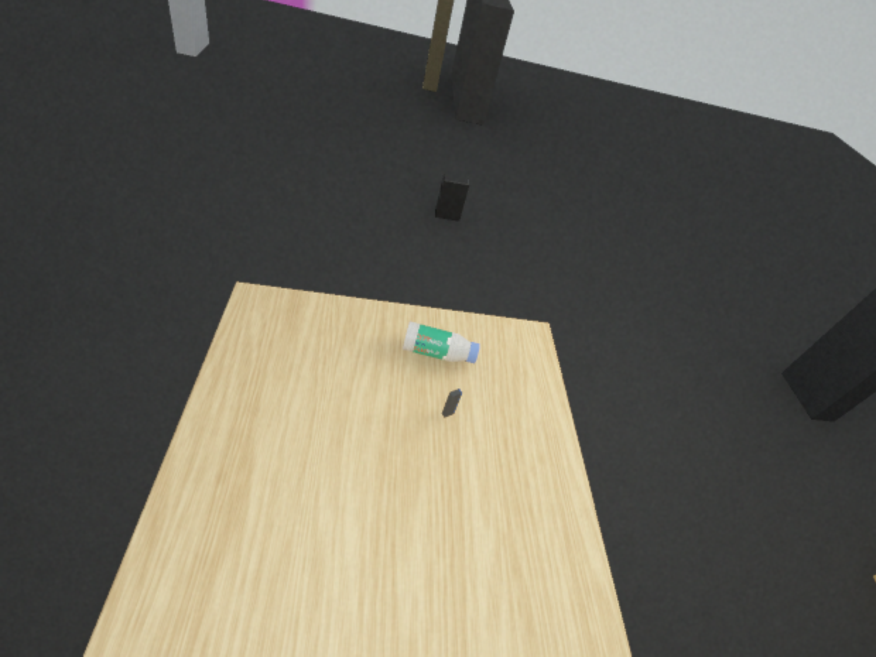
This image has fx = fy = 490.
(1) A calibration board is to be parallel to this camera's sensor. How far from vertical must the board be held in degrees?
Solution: 45
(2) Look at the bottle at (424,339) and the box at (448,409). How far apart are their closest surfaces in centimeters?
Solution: 7.2
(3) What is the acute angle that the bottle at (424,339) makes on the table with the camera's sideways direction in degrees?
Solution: 9
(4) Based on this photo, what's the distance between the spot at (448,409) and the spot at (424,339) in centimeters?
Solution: 10.8
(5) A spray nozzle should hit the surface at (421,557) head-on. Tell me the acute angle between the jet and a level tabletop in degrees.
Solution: 90
